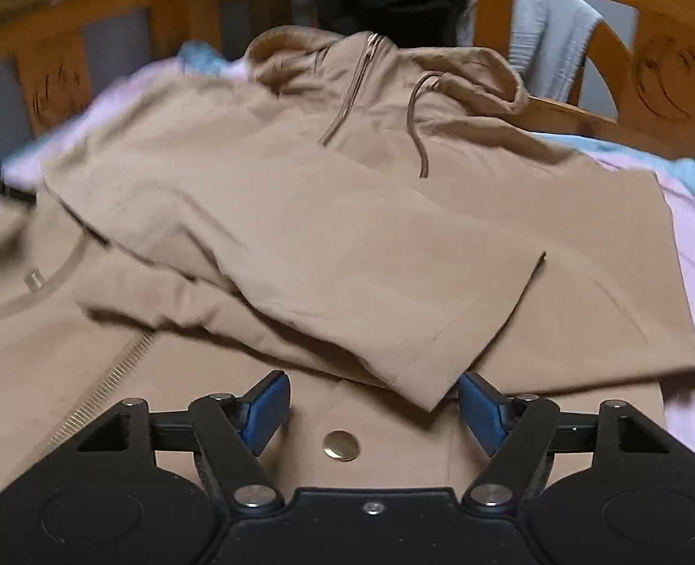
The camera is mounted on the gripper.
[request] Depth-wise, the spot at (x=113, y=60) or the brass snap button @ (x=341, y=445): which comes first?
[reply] brass snap button @ (x=341, y=445)
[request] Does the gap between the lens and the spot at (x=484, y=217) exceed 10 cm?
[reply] Yes
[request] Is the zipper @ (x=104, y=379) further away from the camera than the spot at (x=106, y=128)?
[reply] No
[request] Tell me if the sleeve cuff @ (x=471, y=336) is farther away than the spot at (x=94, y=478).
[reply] Yes
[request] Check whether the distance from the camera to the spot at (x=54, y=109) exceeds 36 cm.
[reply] Yes
